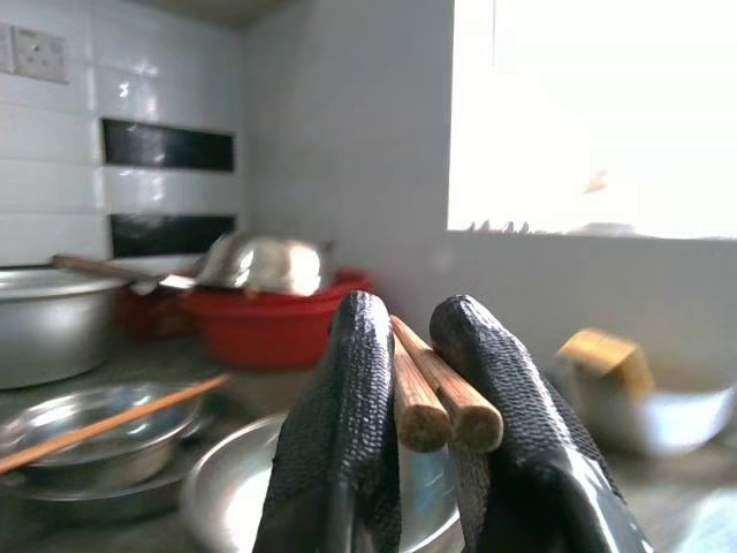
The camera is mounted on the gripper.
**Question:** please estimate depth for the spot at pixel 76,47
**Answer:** I'd estimate 84.5 cm.

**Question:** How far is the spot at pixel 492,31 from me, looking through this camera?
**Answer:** Depth: 71.0 cm.

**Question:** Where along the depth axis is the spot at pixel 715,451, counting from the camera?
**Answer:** 40.2 cm or so.

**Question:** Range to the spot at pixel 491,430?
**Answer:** Its depth is about 6.0 cm.

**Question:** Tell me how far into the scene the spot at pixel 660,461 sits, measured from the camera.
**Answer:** The depth is 39.6 cm.

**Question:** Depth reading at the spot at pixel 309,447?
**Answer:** It's 6.0 cm away.

